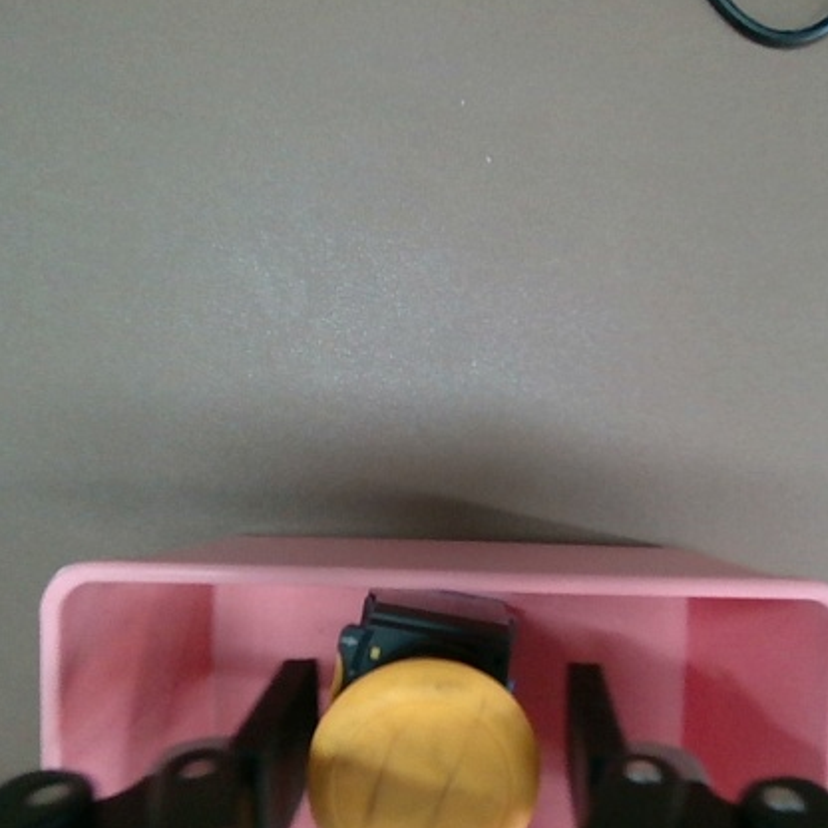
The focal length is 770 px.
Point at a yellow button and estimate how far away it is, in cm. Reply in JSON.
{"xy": [424, 751], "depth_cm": 12.5}
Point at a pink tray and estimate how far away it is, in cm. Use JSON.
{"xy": [725, 659], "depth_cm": 18.6}
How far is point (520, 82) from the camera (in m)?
0.202
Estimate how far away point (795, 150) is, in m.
0.207
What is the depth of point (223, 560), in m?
0.146
